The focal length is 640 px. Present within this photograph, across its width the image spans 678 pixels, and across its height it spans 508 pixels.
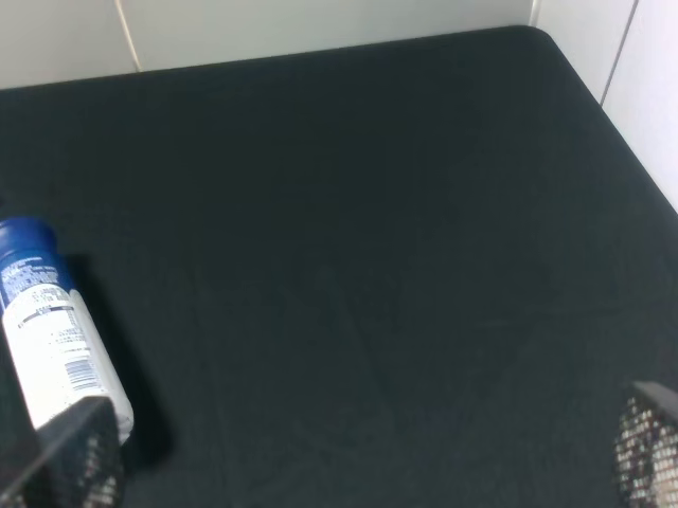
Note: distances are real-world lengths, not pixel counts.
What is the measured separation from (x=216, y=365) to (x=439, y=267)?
17.2 centimetres

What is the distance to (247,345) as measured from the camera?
433mm

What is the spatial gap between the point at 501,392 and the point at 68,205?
366 mm

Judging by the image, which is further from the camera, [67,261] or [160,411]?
[67,261]

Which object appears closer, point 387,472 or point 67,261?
point 387,472

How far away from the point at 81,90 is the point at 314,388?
1.343ft

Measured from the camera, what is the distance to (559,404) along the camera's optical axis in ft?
1.30

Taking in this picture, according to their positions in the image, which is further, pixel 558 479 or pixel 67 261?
pixel 67 261

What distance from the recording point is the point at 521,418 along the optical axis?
1.285 feet

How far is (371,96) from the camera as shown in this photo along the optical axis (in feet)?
2.02

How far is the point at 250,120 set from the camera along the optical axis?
59.8 centimetres

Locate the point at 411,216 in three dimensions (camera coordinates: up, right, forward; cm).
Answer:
(3.1, 5.5, 50.7)

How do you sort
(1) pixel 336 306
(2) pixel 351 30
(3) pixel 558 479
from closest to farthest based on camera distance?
(3) pixel 558 479 → (1) pixel 336 306 → (2) pixel 351 30

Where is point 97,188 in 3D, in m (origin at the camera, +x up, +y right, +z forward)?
(0.055, -0.202, 0.540)

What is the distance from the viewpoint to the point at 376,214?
510 mm

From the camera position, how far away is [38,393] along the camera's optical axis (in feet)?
1.18

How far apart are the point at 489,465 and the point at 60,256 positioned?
31.3 cm

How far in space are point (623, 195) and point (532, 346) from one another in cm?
17.2

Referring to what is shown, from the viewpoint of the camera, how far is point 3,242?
1.421ft

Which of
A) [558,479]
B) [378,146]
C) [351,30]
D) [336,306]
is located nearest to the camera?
[558,479]

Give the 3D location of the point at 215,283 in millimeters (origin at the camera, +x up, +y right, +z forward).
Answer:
(-20, -91, 469)

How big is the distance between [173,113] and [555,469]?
0.45 m

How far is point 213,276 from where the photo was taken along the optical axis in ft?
1.55
